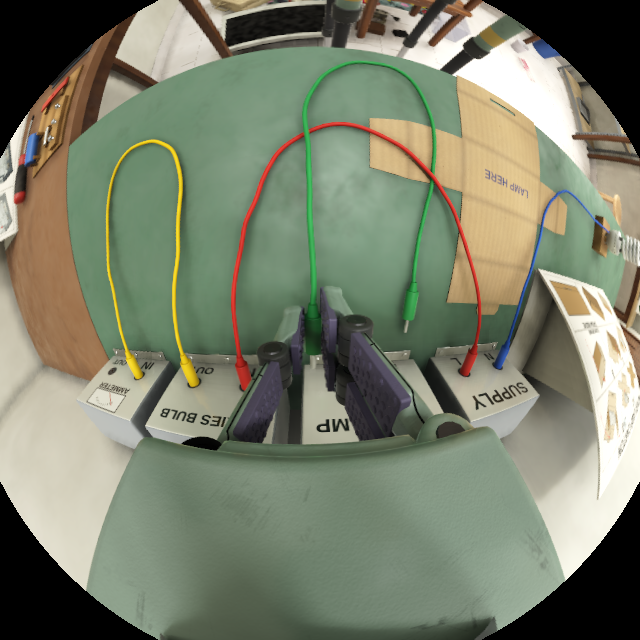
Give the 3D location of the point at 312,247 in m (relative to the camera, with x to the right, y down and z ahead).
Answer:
(-0.004, -0.043, 0.123)

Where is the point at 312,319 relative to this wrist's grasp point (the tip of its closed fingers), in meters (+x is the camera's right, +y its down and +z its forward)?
(0.000, -0.006, 0.004)

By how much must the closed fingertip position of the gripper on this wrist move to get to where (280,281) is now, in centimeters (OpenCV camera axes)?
(-3.0, -3.9, 5.1)

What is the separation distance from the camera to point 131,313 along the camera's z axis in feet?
0.613

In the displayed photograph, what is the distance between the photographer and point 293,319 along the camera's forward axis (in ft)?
0.397

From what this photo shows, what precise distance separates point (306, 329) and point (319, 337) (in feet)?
0.035

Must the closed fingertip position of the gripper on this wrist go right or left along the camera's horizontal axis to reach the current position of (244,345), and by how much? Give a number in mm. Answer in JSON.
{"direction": "left", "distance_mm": 73}

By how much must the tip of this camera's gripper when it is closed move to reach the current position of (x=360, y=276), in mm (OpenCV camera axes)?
(39, -44, 52)

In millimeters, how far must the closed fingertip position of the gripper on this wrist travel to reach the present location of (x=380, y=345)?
112

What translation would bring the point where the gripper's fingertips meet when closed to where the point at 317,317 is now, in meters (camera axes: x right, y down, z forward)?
(0.003, -0.008, 0.006)

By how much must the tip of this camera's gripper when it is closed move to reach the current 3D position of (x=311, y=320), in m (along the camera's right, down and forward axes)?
(-0.001, -0.006, 0.004)

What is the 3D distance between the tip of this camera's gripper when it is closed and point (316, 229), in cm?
8.4

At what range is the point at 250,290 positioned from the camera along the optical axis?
184 mm

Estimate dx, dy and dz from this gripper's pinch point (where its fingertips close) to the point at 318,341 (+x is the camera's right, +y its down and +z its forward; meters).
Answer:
(0.003, 0.008, 0.013)

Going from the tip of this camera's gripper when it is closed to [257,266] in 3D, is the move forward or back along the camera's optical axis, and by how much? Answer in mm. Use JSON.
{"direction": "forward", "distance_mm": 44}

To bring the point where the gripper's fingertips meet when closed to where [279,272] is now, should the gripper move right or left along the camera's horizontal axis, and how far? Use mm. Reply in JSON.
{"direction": "left", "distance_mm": 30}

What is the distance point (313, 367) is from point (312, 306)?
49 millimetres

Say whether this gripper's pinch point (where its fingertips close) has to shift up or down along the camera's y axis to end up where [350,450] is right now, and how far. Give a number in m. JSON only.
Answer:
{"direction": "down", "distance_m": 0.021}

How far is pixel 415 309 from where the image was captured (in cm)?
18.8
